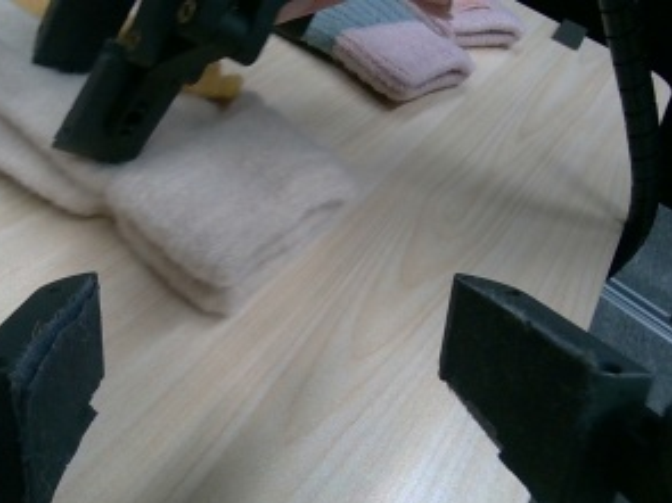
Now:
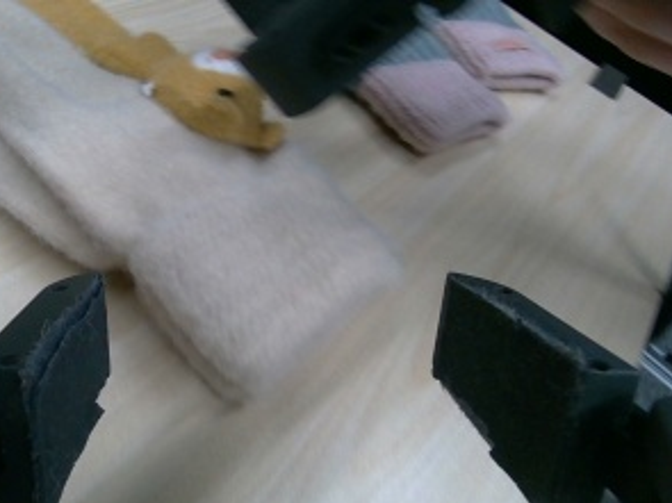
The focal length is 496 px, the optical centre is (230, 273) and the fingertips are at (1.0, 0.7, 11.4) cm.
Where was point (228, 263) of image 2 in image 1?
[191, 184]
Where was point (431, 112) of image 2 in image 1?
[400, 63]
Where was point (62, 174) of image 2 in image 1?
[44, 128]
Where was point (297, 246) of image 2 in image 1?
[254, 168]
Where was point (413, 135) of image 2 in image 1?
[385, 85]
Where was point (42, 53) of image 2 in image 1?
[19, 30]
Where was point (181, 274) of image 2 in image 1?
[150, 195]
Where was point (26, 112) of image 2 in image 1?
[8, 80]
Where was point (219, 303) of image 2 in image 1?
[186, 215]
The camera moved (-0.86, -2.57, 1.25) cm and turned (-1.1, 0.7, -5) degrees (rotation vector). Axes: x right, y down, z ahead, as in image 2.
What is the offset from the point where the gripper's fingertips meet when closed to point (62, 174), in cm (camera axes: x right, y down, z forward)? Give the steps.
Match in image 1: (44, 128)
Lens distortion: small
Without the rotation = (44, 128) rotated by (1.1, -0.7, 5) degrees = (50, 101)
Parallax in y = 101 - 174 = -73 px
Pixels from centre = 101 - 273 = -172 px
Depth = (focal length * move down - pixels from centre * move ahead) / parallax = (496 * (-2.57) - (-172) * 1.25) / (-73) = (-1274.72 - (-215)) / (-73) = -1059.72 / (-73) = 14.5 cm
Right of the camera = (x - centre x) * depth / focal length = (62 - 230) * 14.5 / 496 = -4.9 cm
Down from the camera = (y - centre y) * depth / focal length = (174 - 273) * 14.5 / 496 = -2.9 cm
Offset = (right, down, depth) - fingertips = (-4.9, -2.9, 14.5) - (1.0, 0.7, 11.4) = (-5.9, -3.6, 3.1) cm
If I closed now, would that point be between the fingertips? no
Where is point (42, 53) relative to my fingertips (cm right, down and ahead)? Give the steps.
Match in image 1: (19, 30)
Lens distortion: small
Without the rotation = (19, 30) rotated by (1.1, -0.7, 5) degrees = (32, -1)
Parallax in y = -1 - 53 = -54 px
Pixels from centre = -1 - 273 = -274 px
Depth = (focal length * move down - pixels from centre * move ahead) / parallax = (496 * (-2.57) - (-274) * 1.25) / (-54) = (-1274.72 - (-342.5)) / (-54) = -932.22 / (-54) = 17.3 cm
Right of the camera = (x - centre x) * depth / focal length = (42 - 230) * 17.3 / 496 = -6.6 cm
Down from the camera = (y - centre y) * depth / focal length = (53 - 273) * 17.3 / 496 = -7.7 cm
Offset = (right, down, depth) - fingertips = (-6.6, -7.7, 17.3) - (1.0, 0.7, 11.4) = (-7.6, -8.4, 5.9) cm
If I closed now, would that point be between the fingertips? no
